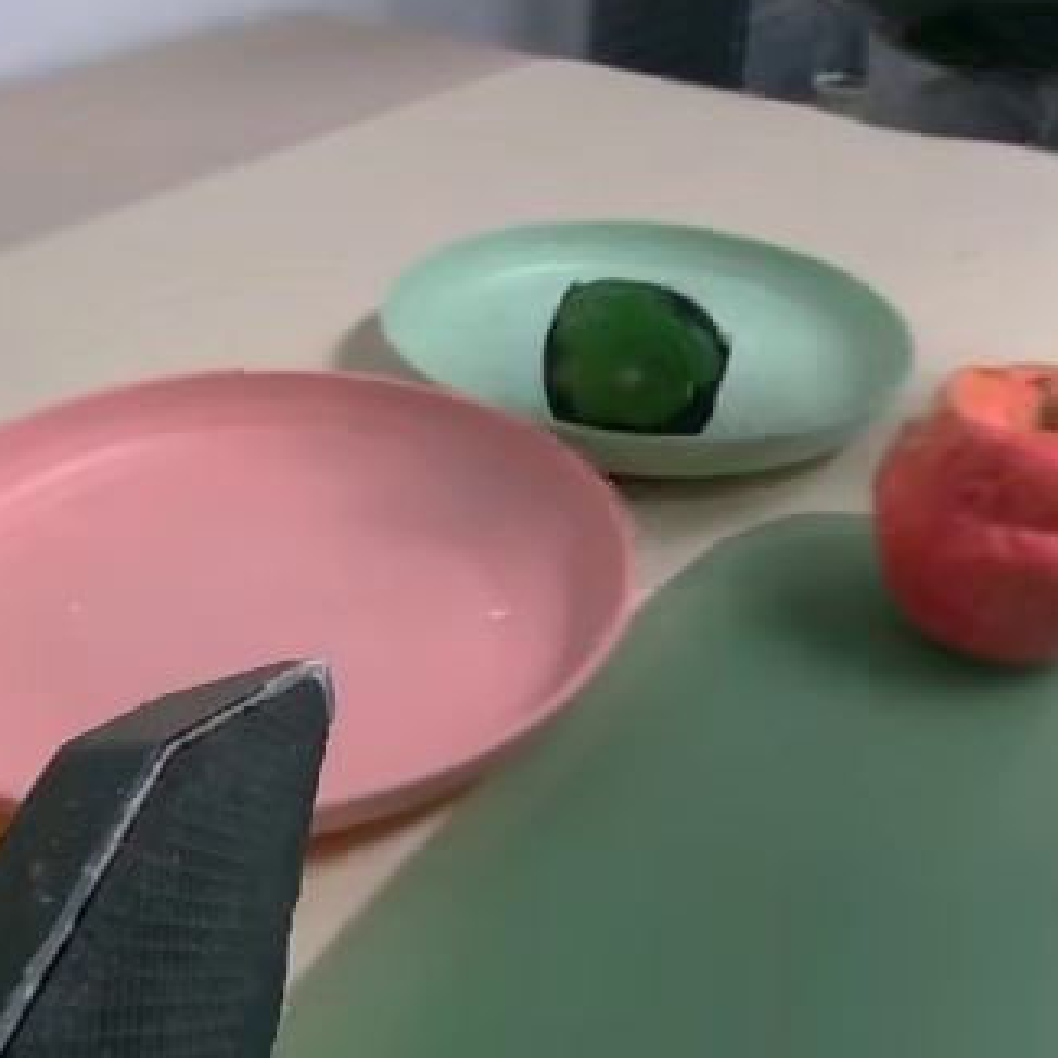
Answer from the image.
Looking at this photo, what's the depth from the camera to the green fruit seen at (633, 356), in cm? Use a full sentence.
In this image, the depth of the green fruit seen at (633, 356) is roughly 38.3 cm.
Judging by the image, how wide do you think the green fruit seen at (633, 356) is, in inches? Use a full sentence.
The true width of the green fruit seen at (633, 356) is 2.2 in.
